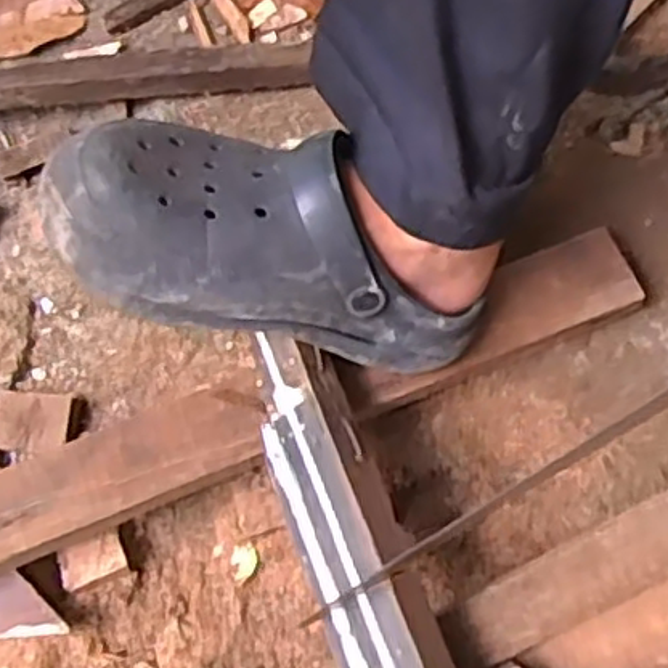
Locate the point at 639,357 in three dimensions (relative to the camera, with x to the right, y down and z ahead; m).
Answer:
(0.213, 0.016, 0.658)

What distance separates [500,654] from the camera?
54.8cm

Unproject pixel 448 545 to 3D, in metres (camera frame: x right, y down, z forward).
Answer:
(0.075, 0.138, 0.623)

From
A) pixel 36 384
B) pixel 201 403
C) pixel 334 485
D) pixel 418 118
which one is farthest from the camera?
pixel 36 384

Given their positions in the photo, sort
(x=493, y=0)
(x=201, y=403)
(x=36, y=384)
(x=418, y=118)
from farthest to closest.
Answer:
(x=36, y=384) > (x=201, y=403) > (x=418, y=118) > (x=493, y=0)

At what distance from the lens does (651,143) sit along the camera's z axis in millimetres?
708

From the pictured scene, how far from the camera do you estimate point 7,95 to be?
0.68 m

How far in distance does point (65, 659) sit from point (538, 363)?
14.49 inches

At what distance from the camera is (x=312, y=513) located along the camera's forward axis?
53.4 cm

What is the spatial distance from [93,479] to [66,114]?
0.975ft

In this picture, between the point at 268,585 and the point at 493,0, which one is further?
the point at 268,585

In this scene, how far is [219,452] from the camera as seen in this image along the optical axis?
58.4cm

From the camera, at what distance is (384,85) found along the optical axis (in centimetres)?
48.7

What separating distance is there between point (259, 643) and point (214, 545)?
70 millimetres

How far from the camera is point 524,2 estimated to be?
0.41 m

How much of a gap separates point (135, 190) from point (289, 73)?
0.860ft

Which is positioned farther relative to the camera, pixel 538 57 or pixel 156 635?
pixel 156 635

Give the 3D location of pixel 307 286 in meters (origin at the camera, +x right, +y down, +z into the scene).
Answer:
(-0.014, -0.026, 0.505)

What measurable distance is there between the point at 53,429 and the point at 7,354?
6.7 centimetres

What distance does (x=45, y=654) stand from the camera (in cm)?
60.0

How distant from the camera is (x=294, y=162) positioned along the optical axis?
506 millimetres

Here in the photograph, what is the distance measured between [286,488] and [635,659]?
0.747ft

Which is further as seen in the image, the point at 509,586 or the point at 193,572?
the point at 193,572
